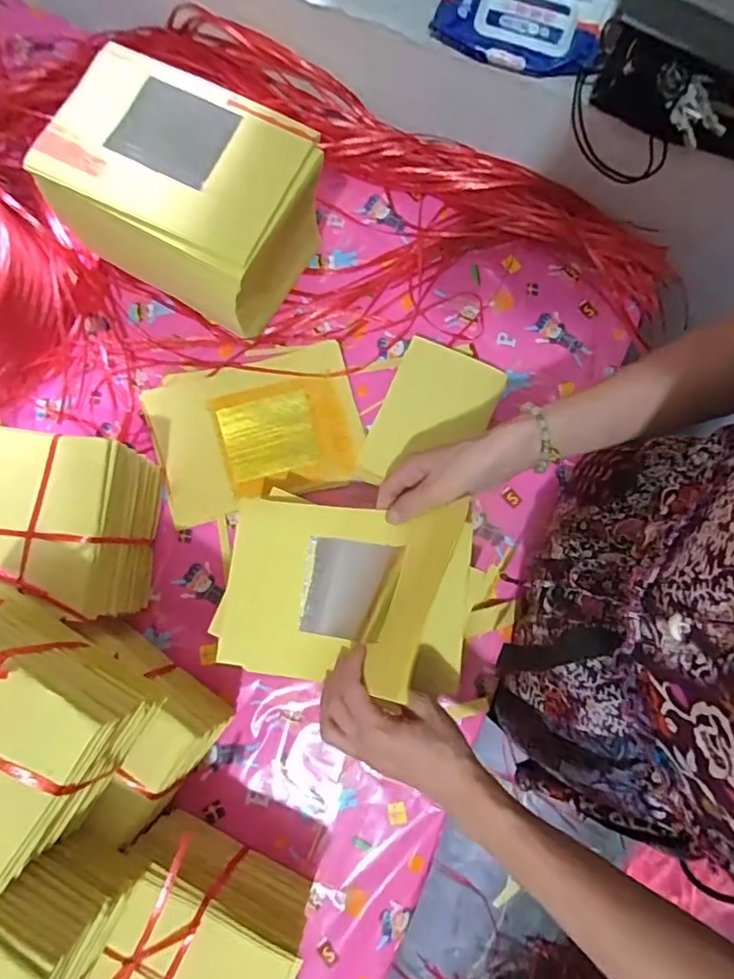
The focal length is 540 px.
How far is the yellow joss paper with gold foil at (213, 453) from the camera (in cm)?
62.1
